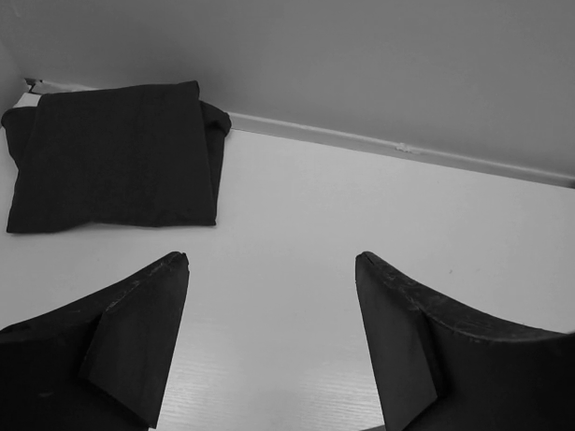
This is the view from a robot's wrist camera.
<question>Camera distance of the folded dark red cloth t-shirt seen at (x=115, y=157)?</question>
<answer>roughly 18.4 inches</answer>
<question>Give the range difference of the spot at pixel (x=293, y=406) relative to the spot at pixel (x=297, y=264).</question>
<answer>roughly -3.4 inches</answer>
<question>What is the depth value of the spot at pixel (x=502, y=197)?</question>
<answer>roughly 23.2 inches</answer>
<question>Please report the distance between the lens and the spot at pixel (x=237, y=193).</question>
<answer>roughly 20.0 inches</answer>
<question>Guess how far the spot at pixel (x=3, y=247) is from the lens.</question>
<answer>roughly 16.3 inches</answer>
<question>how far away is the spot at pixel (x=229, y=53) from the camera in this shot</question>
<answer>roughly 19.8 inches</answer>
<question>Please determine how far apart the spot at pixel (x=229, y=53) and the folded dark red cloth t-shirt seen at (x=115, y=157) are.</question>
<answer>roughly 8.2 inches</answer>
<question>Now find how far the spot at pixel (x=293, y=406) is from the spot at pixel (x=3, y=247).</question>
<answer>roughly 14.7 inches</answer>
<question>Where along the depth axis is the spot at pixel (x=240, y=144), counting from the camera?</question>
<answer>roughly 21.8 inches</answer>
